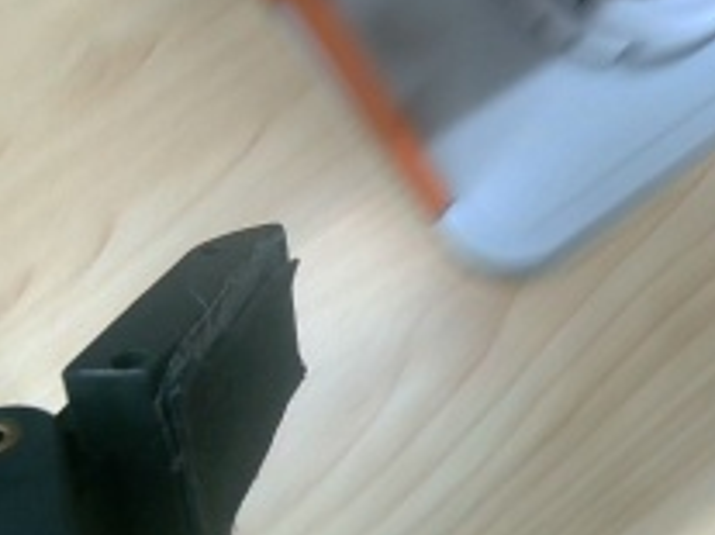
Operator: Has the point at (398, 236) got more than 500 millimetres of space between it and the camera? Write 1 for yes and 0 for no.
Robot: 0
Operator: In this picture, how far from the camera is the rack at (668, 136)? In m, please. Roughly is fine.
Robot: approx. 0.22 metres
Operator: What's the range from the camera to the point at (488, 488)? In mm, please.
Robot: approx. 209 millimetres
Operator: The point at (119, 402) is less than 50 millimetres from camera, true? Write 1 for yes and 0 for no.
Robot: 0
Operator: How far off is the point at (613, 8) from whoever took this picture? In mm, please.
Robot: approx. 237 millimetres
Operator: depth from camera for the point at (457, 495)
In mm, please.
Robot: approx. 211 millimetres
